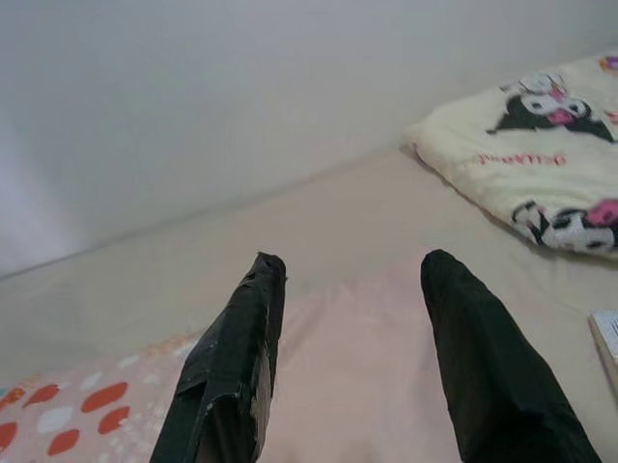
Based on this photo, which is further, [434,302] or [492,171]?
[492,171]

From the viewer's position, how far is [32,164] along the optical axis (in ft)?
2.596

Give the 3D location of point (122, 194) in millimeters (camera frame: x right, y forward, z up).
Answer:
(-407, 848, 81)

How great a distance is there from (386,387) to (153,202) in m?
0.712

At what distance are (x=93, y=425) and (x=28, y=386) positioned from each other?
0.125 metres

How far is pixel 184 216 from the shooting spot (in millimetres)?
900

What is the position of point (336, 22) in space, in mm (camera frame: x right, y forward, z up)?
(51, 802, 427)

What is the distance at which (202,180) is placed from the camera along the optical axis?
872 mm

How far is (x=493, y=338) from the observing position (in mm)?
70

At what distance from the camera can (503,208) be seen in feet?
2.054

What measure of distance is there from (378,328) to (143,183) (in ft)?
2.183

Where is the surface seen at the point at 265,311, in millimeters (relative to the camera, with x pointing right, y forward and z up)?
(-9, 77, -15)

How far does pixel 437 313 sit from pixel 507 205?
60.0 centimetres

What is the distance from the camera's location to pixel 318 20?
0.794 metres

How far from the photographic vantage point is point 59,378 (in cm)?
39.2

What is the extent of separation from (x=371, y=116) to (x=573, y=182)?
0.441 m

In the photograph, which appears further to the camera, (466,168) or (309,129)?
(309,129)

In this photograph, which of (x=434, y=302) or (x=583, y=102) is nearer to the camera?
(x=434, y=302)

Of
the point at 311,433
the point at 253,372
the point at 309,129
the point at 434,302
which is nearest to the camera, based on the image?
the point at 253,372

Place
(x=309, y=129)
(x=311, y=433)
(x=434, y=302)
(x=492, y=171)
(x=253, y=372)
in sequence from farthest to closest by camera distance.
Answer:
(x=309, y=129)
(x=492, y=171)
(x=311, y=433)
(x=434, y=302)
(x=253, y=372)

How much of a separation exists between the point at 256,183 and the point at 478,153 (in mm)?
471

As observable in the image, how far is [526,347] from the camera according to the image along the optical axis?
0.068m

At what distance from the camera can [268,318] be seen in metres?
0.078
